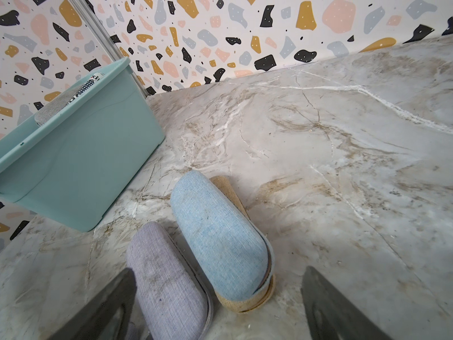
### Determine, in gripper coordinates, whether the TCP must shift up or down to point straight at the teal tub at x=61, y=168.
Go down.

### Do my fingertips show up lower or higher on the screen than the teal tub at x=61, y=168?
In the image, the fingertips appear lower than the teal tub at x=61, y=168.

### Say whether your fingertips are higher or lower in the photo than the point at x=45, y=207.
In the photo, the fingertips appear lower than the point at x=45, y=207.

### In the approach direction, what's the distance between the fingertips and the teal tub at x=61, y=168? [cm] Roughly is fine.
21 cm ahead.

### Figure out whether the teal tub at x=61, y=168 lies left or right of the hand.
Looks like left.

